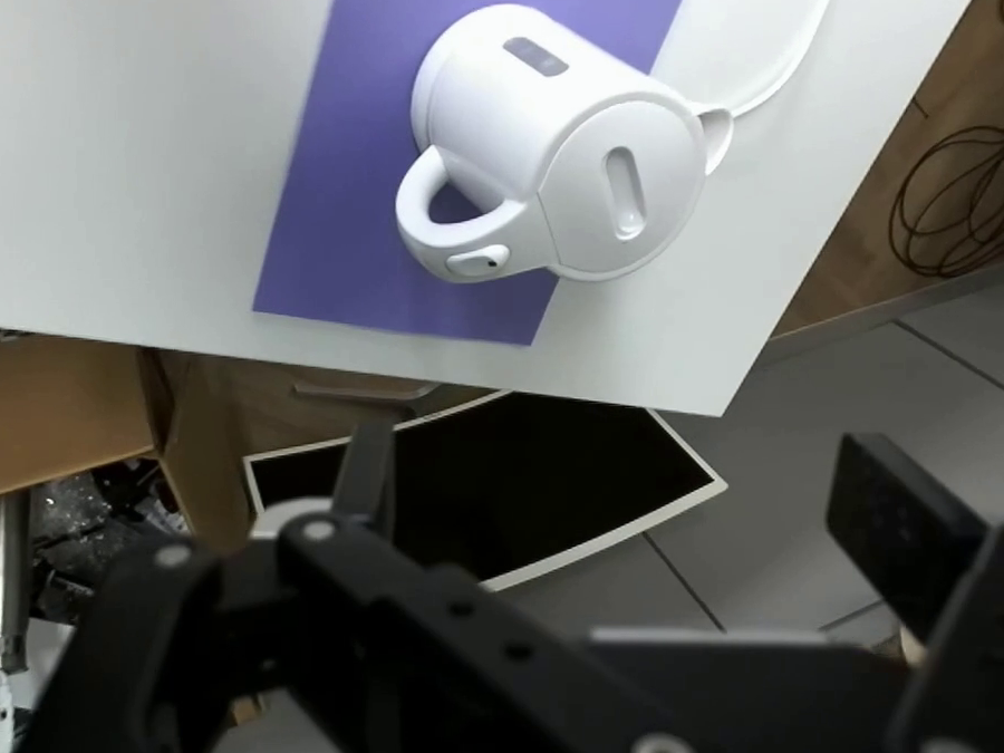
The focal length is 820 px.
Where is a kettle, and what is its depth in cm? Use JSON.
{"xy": [528, 127], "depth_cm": 45.3}
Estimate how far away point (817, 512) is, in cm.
150.5
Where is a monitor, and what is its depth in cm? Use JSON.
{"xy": [528, 473], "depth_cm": 149.5}
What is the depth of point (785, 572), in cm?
139.4
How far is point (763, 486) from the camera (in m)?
1.570
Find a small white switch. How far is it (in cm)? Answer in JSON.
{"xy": [480, 261], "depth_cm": 47.1}
